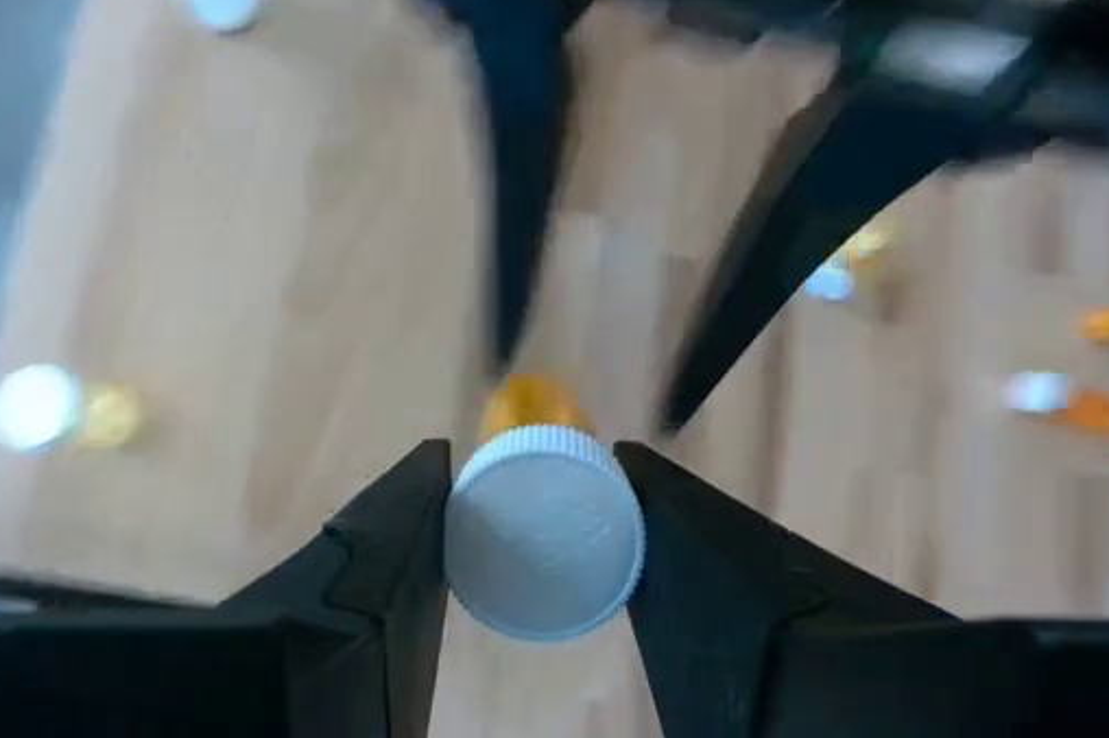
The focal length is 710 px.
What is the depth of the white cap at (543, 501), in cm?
9.0
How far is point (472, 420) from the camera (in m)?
0.287
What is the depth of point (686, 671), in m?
0.079
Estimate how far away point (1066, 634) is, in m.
0.037
